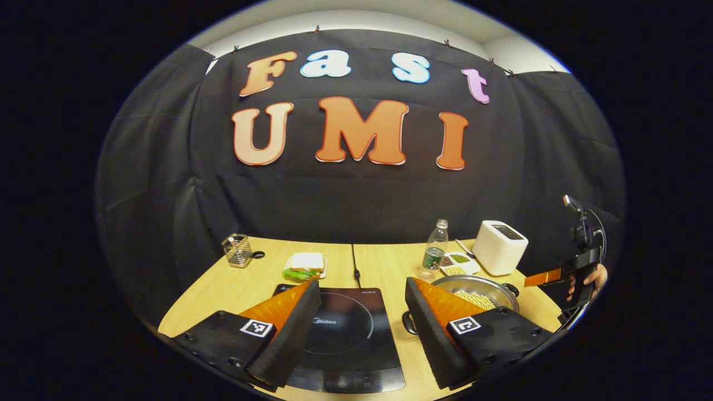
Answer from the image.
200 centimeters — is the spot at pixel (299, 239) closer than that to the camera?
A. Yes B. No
A
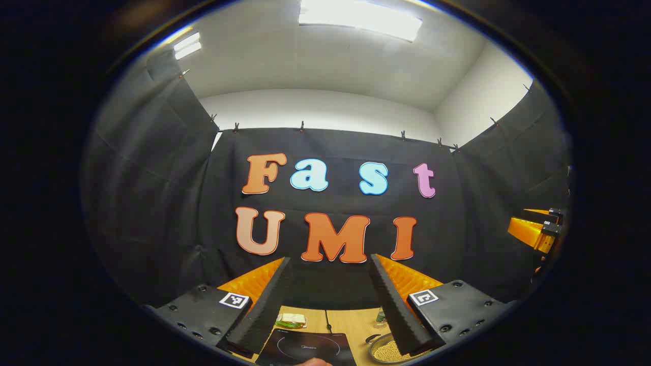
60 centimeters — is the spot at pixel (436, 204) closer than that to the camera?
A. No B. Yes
A
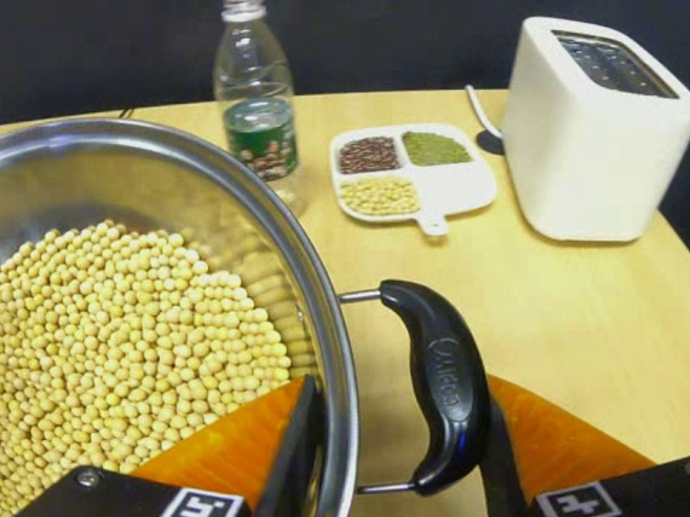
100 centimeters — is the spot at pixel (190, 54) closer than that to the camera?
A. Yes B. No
A
